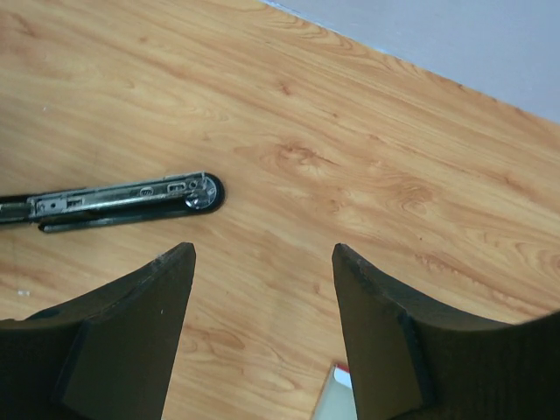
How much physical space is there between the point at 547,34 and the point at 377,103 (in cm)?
14.5

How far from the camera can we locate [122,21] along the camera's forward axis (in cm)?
34.0

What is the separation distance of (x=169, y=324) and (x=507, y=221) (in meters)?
0.34

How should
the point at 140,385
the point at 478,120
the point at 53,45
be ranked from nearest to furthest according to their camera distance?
the point at 140,385
the point at 53,45
the point at 478,120

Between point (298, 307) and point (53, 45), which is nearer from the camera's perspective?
point (298, 307)

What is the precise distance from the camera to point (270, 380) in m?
0.27

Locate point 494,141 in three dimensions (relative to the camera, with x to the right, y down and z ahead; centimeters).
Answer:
(22.7, -6.9, 35.2)

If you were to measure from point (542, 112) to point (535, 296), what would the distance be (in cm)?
19.6

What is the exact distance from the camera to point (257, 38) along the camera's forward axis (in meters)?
0.35

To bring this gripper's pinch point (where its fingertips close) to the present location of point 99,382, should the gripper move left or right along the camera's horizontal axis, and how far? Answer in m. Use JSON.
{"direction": "left", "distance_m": 0.031}

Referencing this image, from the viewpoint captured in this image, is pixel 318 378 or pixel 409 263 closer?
pixel 318 378

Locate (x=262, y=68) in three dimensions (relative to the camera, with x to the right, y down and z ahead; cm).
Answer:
(-1.5, -14.1, 34.4)

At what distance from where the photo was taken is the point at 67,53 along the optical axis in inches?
12.78

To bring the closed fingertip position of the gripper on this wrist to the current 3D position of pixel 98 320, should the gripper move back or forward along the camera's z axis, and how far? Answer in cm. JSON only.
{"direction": "back", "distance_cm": 7.8}

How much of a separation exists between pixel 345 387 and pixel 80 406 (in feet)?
0.82

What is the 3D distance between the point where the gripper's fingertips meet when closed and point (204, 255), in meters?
0.15

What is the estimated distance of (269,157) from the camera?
1.052 ft

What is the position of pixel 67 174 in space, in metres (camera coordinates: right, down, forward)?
(-0.184, -0.029, 0.296)

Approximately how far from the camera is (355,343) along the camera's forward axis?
0.11 meters

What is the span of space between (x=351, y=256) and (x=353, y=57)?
0.30m

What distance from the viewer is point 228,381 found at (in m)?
0.27

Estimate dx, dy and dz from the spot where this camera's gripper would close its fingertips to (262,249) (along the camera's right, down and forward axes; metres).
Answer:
(-0.006, 0.017, 0.149)

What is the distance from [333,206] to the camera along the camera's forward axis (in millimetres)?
315

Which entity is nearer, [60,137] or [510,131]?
[60,137]

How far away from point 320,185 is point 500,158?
0.19 meters

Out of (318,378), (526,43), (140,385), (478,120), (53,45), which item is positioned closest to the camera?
(140,385)

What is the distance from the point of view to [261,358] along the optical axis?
0.28 meters
